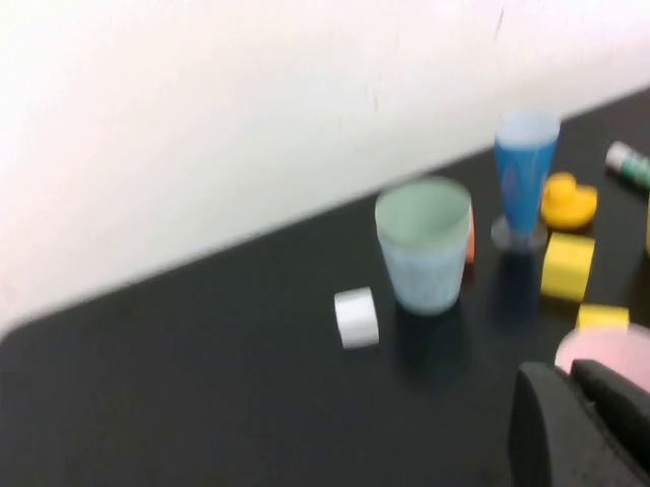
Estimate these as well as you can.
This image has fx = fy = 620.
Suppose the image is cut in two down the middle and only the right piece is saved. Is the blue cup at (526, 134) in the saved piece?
Yes
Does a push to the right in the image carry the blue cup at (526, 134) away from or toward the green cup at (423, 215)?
Away from
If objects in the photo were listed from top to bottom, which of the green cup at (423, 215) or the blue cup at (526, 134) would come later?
The green cup
